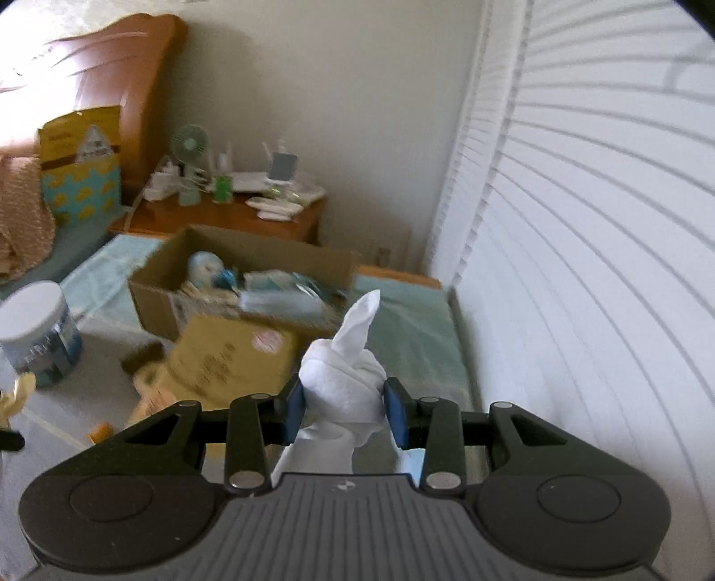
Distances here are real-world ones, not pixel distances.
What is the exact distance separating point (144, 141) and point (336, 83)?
55.7 cm

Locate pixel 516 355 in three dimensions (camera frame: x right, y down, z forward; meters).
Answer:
(0.155, 0.043, 0.276)

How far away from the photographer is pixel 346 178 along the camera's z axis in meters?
0.925

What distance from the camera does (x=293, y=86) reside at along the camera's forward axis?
0.780 m

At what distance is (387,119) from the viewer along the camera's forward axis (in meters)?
0.812

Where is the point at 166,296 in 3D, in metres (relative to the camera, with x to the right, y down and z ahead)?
(-0.171, -0.011, 0.280)

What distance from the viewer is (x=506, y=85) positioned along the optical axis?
1.125ft

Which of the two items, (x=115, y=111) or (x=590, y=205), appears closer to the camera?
(x=590, y=205)

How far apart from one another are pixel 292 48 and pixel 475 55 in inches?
19.50

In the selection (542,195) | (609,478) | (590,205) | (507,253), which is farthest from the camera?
(507,253)

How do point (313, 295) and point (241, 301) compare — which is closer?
point (241, 301)

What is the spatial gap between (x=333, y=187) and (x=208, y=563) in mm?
992

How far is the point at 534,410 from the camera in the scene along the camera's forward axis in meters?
0.223

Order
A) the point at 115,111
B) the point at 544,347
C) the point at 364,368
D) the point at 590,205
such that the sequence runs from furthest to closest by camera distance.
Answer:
1. the point at 115,111
2. the point at 544,347
3. the point at 590,205
4. the point at 364,368

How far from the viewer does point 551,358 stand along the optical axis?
21.8 cm

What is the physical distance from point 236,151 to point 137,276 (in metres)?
0.760

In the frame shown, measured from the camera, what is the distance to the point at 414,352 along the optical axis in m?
0.353

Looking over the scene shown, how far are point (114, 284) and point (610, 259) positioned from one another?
0.535 meters

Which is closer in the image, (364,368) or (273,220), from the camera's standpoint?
(364,368)

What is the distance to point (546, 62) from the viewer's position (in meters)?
0.237

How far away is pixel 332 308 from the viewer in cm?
36.0

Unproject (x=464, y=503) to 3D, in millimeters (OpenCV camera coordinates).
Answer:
(21, 35, 49)

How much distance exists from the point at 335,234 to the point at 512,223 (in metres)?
0.749
